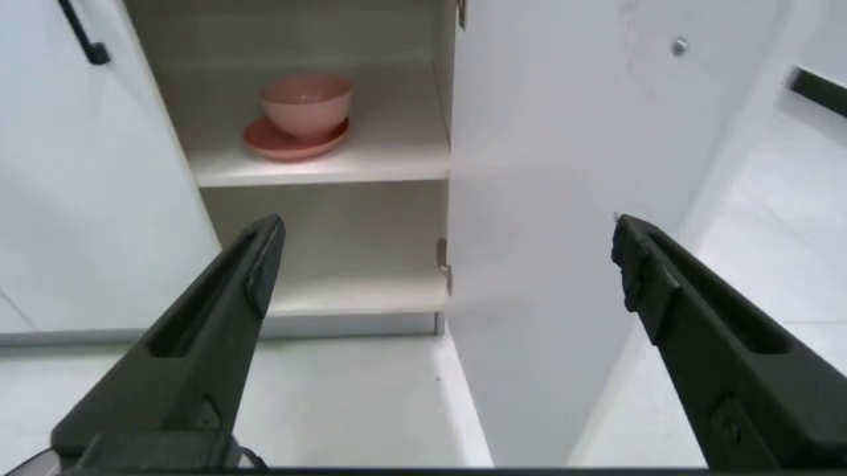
89 millimetres: is the bowl near (305, 118) wider than that? -> yes
Which is the more faraway one, the black handle near (95, 48) or the bowl near (305, 118)? -> the bowl
What is the distance between the bowl near (305, 118) and the black handle near (95, 48), measured point to point (millimetres)? A rough figure will do. Spell it out. -> two hundred forty-four millimetres
